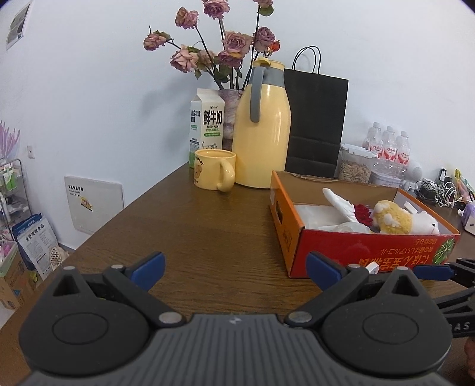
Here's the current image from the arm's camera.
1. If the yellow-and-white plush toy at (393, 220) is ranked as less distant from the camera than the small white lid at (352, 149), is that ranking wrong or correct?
correct
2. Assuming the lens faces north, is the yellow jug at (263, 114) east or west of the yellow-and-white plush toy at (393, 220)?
west
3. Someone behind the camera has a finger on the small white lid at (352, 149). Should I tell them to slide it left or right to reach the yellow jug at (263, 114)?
left
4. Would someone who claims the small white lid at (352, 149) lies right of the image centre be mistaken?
no
